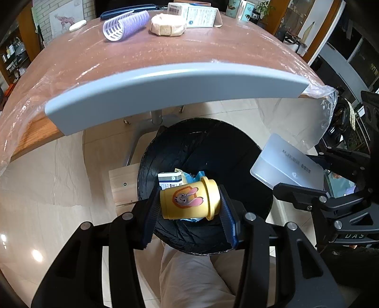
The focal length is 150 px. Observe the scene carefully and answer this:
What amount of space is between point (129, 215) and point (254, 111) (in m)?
1.376

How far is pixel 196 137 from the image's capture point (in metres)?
0.282

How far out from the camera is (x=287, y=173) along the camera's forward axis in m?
0.103

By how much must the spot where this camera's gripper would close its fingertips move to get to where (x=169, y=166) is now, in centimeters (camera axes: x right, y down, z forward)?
(-4.1, -1.1, 17.6)

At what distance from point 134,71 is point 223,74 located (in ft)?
0.214

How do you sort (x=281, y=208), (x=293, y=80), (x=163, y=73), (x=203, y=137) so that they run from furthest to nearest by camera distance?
1. (x=281, y=208)
2. (x=203, y=137)
3. (x=293, y=80)
4. (x=163, y=73)

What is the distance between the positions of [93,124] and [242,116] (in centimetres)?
123.3

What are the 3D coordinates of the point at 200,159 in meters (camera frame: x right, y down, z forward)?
(0.029, 0.013, 0.337)

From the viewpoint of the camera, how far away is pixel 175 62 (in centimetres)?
12.0

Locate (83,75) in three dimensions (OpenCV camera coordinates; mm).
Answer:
(-106, -80, 102)

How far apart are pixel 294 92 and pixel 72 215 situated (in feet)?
3.745

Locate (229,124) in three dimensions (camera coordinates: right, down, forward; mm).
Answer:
(75, -55, 255)

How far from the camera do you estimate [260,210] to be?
22.7 cm

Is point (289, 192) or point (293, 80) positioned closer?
point (289, 192)

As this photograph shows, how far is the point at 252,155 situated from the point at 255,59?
0.173 metres

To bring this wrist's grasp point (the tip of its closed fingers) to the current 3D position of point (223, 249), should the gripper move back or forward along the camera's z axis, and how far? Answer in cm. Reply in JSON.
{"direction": "forward", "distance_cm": 5.0}

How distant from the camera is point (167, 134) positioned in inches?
9.69

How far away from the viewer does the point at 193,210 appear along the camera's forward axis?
0.095 metres

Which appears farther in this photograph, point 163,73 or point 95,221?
point 95,221

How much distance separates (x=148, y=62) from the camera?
0.378 ft

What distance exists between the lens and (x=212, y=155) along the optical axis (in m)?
0.322

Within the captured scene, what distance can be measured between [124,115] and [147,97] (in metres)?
0.024

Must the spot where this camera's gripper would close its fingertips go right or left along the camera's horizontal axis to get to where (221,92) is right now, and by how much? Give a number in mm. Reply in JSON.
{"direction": "right", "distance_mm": 29}

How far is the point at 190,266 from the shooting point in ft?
0.954

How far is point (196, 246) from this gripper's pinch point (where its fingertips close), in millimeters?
128

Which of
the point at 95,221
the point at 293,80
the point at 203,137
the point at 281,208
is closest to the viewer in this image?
the point at 293,80

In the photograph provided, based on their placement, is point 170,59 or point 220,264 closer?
point 170,59
